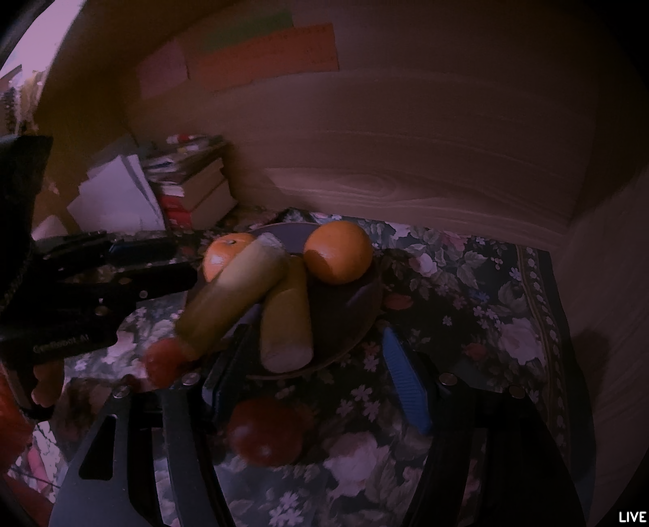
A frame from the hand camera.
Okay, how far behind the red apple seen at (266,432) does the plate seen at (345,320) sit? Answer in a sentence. How much farther the plate seen at (345,320) is than the red apple seen at (266,432) from the camera: 88 mm.
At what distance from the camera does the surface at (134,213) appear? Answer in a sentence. From where the picture was taken, the surface at (134,213) is about 319 mm away.
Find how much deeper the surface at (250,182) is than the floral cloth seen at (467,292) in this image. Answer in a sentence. The offset in depth of the surface at (250,182) relative to the floral cloth seen at (467,292) is 140 mm.
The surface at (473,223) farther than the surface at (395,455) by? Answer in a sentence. The additional distance from the camera to the surface at (473,223), beyond the surface at (395,455), is 142 mm.
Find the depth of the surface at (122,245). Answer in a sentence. The distance between the camera and the surface at (122,245) comes out to 136 mm.
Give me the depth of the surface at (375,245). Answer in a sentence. The surface at (375,245) appears at a camera distance of 300 mm.
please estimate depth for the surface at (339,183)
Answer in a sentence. In this image, the depth of the surface at (339,183) is roughly 316 mm.
